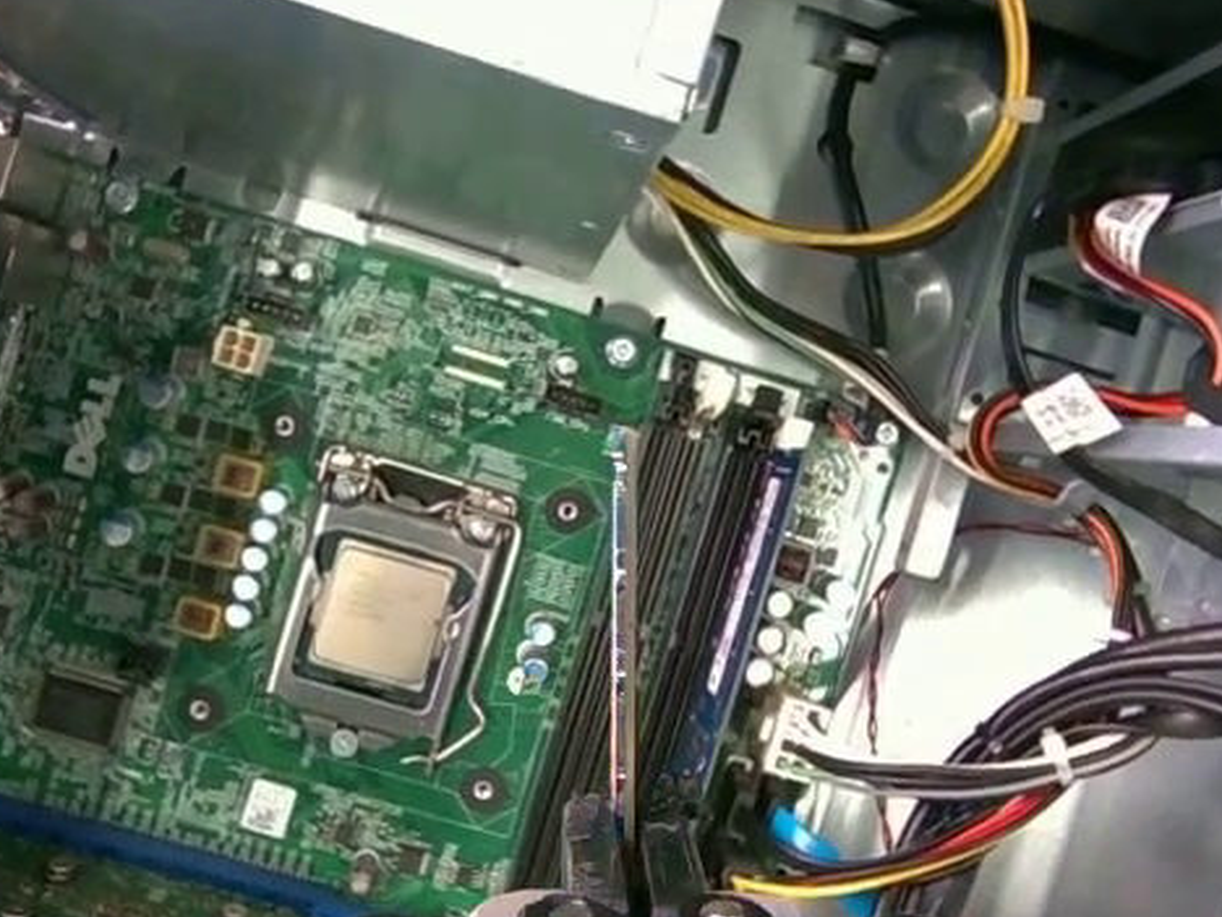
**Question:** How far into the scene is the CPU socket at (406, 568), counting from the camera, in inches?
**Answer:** About 10.2 in

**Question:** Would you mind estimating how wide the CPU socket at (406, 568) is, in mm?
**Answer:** About 49 mm

